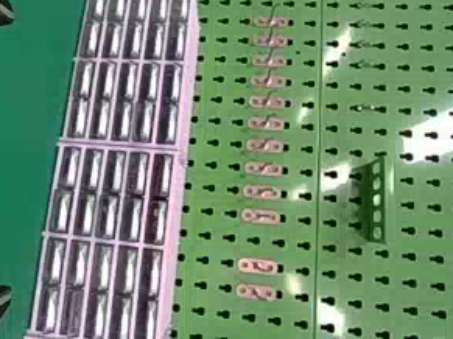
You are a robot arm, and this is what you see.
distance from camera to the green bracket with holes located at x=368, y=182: 67 cm
